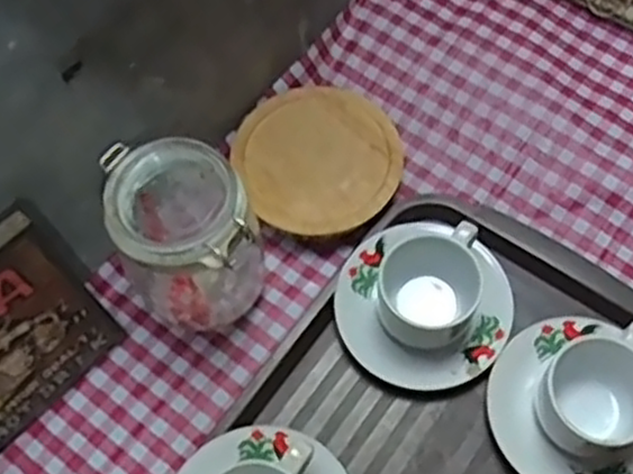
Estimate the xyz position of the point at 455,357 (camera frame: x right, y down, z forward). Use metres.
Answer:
(0.114, 0.099, 0.622)

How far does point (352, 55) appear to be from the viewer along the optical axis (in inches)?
29.63

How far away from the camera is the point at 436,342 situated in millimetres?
629

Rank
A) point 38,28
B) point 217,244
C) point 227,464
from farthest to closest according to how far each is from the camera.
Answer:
point 227,464
point 217,244
point 38,28

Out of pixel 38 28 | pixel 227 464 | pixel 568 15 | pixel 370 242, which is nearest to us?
pixel 38 28

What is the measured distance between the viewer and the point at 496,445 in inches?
23.50

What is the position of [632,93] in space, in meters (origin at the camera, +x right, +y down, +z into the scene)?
(0.294, -0.134, 0.702)

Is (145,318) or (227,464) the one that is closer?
(227,464)

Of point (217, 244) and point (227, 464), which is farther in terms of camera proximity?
point (227, 464)

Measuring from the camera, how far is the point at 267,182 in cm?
68.1

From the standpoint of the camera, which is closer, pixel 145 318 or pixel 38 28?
pixel 38 28

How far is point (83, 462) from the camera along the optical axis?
620 millimetres

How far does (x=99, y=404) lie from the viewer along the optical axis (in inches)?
25.08

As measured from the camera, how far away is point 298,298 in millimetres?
671

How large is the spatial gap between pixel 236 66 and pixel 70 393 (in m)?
0.308

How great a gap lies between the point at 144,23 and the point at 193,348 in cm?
26.9

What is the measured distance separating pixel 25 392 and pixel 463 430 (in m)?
0.342

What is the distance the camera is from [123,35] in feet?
1.749

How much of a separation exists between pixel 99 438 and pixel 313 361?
181mm

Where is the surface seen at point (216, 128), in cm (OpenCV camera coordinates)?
(-9.0, -9.8, 70.1)

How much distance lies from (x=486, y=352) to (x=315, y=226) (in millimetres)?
178

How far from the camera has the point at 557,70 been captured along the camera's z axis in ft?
2.346

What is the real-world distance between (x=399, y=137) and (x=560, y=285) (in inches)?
7.97
